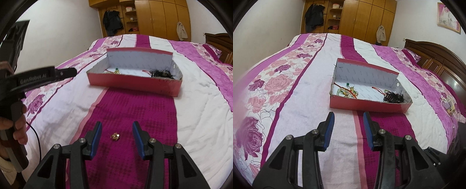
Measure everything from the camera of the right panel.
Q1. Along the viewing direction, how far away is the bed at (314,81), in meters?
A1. 0.306 m

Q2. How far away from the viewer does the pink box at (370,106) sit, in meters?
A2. 0.227 m

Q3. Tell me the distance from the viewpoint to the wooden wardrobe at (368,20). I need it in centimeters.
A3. 187.4 cm

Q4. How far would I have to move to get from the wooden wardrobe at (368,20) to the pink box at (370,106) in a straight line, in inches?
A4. 106.5 in

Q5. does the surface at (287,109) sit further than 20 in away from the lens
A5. no

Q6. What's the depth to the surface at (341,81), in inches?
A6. 13.4 in

